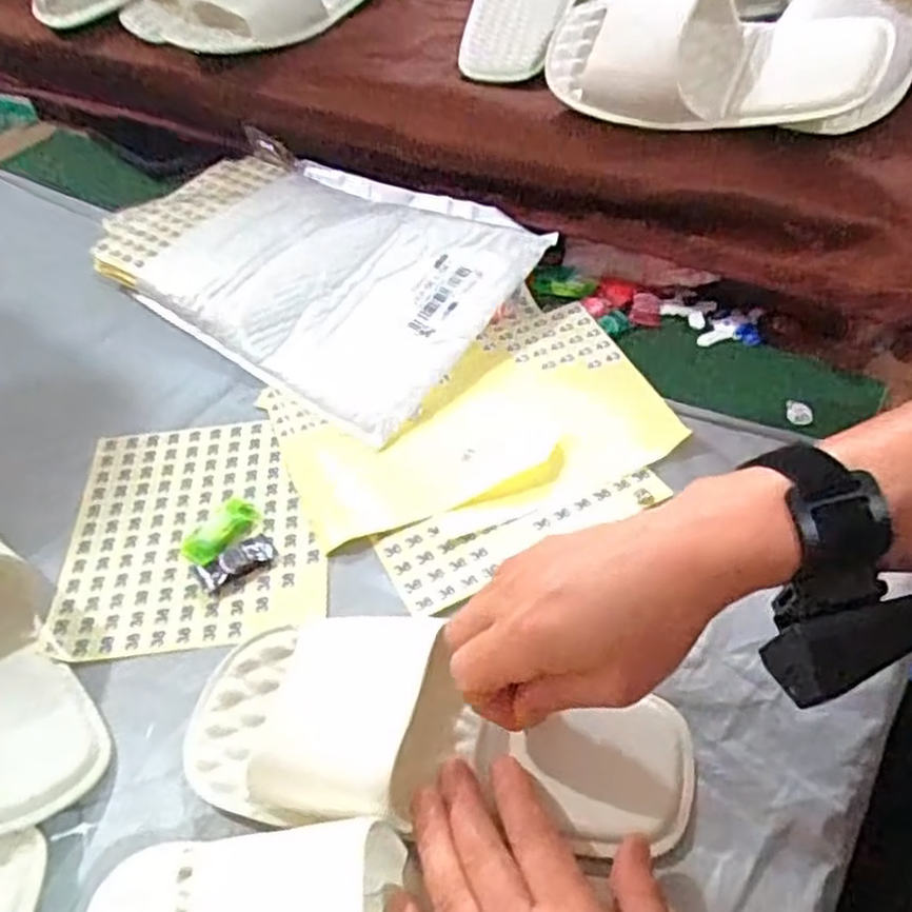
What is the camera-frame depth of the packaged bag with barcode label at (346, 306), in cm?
61.4
